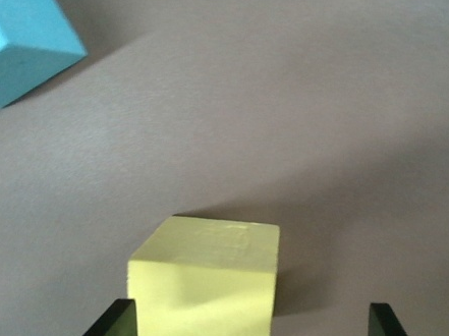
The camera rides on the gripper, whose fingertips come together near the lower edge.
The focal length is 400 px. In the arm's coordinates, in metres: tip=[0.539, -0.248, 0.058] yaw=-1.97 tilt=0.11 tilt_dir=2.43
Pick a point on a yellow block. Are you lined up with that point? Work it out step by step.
Yellow block: at (201, 277)
Spot straight below the gripper: (255, 313)
Error right in the picture ≈ -0.023 m
Error up in the picture ≈ 0.018 m
Picture right, in the arm's axes = (cos(yaw), sin(yaw)) = (cos(-1.97), sin(-1.97)) = (-0.389, -0.921)
Picture up, in the arm's axes = (-sin(yaw), cos(yaw)) = (0.921, -0.389)
Move = error right × picture right + error up × picture up = -0.023 × (-0.389, -0.921) + 0.018 × (0.921, -0.389) = (0.026, 0.014) m
Target = tip + move = (0.539, -0.248) + (0.026, 0.014) = (0.565, -0.234) m
Length of the move = √(0.026² + 0.014²) = 0.030 m
Lined up (within 0.02 m)? 0.030 ≥ 0.02, so no
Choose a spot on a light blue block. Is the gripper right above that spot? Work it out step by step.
Light blue block: at (13, 38)
Spot straight below the gripper: (255, 313)
Error right in the picture ≈ -0.092 m
Error up in the picture ≈ 0.117 m
Picture right, in the arm's axes = (cos(yaw), sin(yaw)) = (cos(-1.97), sin(-1.97)) = (-0.389, -0.921)
Picture up, in the arm's axes = (-sin(yaw), cos(yaw)) = (0.921, -0.389)
Move = error right × picture right + error up × picture up = -0.092 × (-0.389, -0.921) + 0.117 × (0.921, -0.389) = (0.144, 0.039) m
Target = tip + move = (0.539, -0.248) + (0.144, 0.039) = (0.683, -0.209) m
Length of the move = √(0.144² + 0.039²) = 0.149 m
Lined up (within 0.02 m)? 0.149 ≥ 0.02, so no
